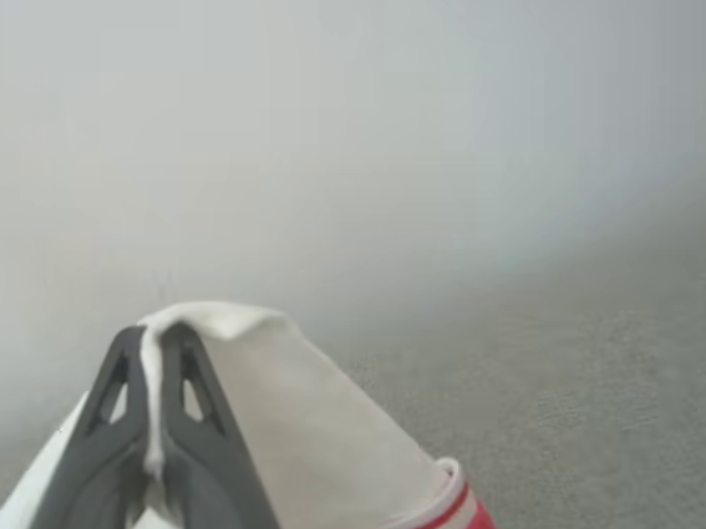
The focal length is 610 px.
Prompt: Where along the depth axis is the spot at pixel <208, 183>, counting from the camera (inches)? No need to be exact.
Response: 19 in.

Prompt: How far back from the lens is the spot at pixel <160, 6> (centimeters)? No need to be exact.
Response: 42 cm.

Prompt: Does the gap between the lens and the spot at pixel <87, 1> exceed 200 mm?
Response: Yes.

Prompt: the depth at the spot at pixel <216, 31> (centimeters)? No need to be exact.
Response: 44 cm.

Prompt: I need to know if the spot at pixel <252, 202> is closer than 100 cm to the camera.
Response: Yes.

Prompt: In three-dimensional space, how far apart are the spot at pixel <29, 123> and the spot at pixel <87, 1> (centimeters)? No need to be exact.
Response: 10 cm.

